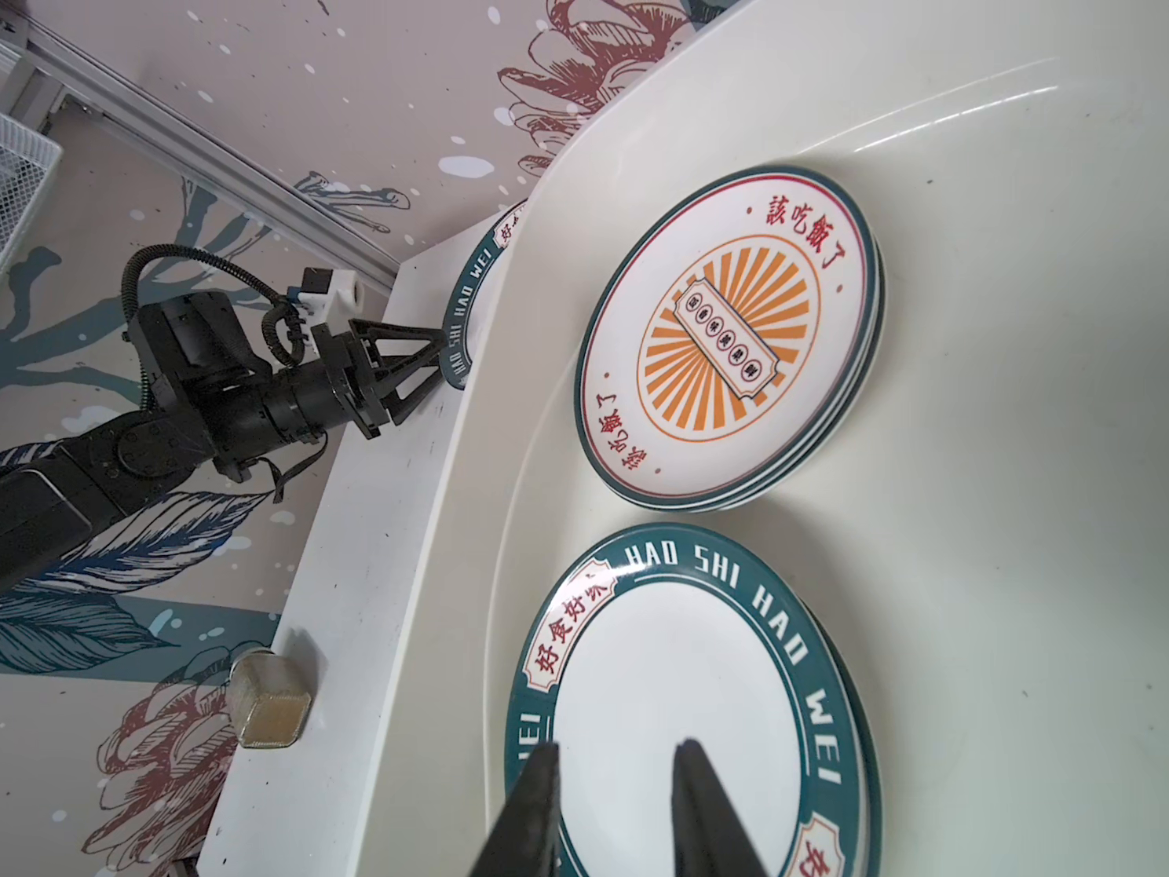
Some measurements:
hey which is further back, the green-rimmed plate at pixel [677, 645] or the small beige block
Tell me briefly. Answer: The small beige block lies farther out.
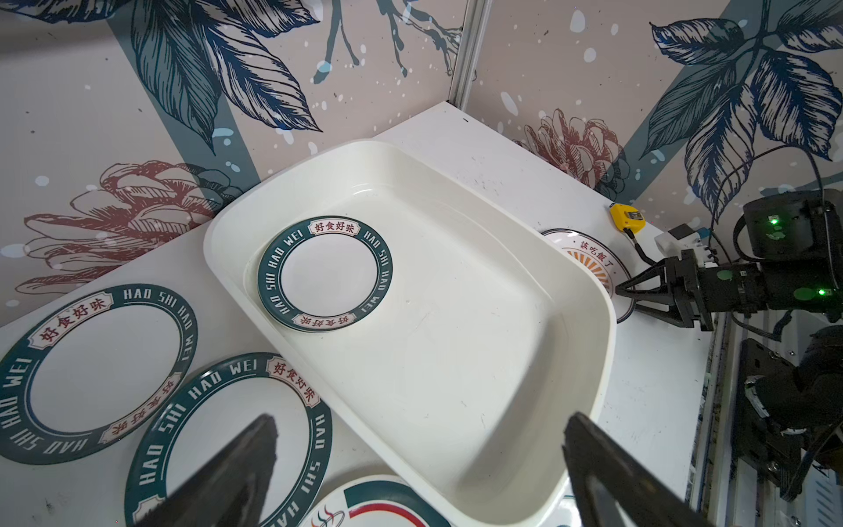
hey which is further back, the green-rimmed plate at pixel [326, 264] or the lettered plate at pixel [250, 385]
Tell me briefly. Answer: The green-rimmed plate lies farther out.
